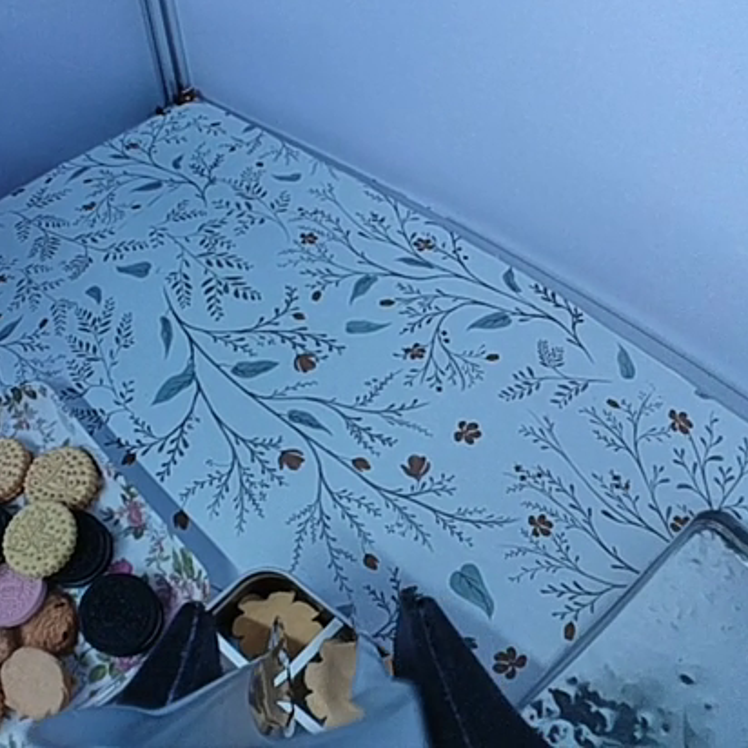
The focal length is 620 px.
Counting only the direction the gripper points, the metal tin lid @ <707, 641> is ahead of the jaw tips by 8.6 centimeters.
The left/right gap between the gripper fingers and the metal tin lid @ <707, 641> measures 21.6 centimeters to the right.
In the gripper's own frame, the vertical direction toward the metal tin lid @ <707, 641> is down.
